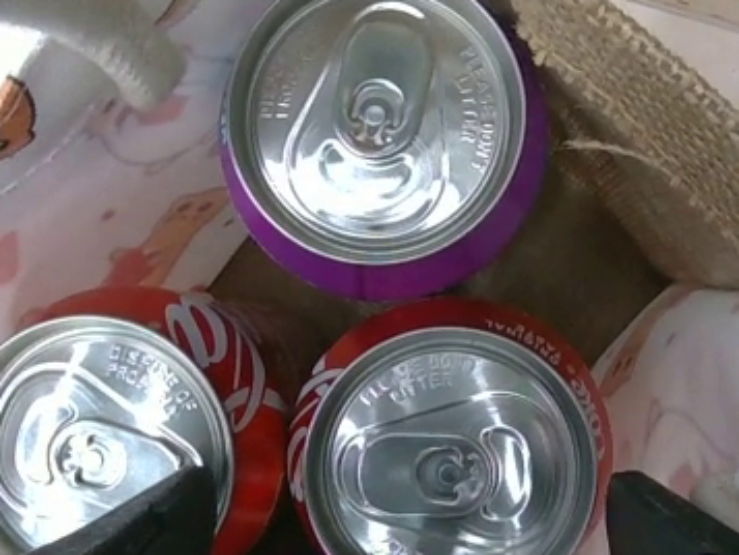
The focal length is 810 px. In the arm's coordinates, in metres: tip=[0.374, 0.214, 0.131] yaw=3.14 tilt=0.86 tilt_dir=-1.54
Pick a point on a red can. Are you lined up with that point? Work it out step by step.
Red can: at (446, 425)
Going straight down, the gripper lands at: (412, 479)
Offset right in the picture ≈ 0.007 m
Offset up in the picture ≈ 0.010 m
Picture right, in the arm's axes = (cos(yaw), sin(yaw)) = (cos(3.14), sin(3.14)) = (-1.000, 0.002)
Picture up, in the arm's axes = (-sin(yaw), cos(yaw)) = (-0.002, -1.000)
Move = offset right × picture right + offset up × picture up = 0.007 × (-1.000, 0.002) + 0.010 × (-0.002, -1.000) = (-0.007, -0.010) m
Target = tip + move = (0.374, 0.214) + (-0.007, -0.010) = (0.367, 0.204) m
Length of the move = √((-0.007)² + (-0.010)²) = 0.012 m
Lined up (within 0.02 m)? 0.012 < 0.02, so yes
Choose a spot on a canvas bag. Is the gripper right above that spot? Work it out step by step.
Canvas bag: at (684, 156)
Going straight down, the gripper lands at: (412, 479)
Offset right in the picture ≈ 0.043 m
Offset up in the picture ≈ 0.054 m
Picture right, in the arm's axes = (cos(yaw), sin(yaw)) = (cos(3.14), sin(3.14)) = (-1.000, 0.002)
Picture up, in the arm's axes = (-sin(yaw), cos(yaw)) = (-0.002, -1.000)
Move = offset right × picture right + offset up × picture up = 0.043 × (-1.000, 0.002) + 0.054 × (-0.002, -1.000) = (-0.043, -0.054) m
Target = tip + move = (0.374, 0.214) + (-0.043, -0.054) = (0.331, 0.160) m
Length of the move = √((-0.043)² + (-0.054)²) = 0.069 m
Lined up (within 0.02 m)? 0.069 ≥ 0.02, so no
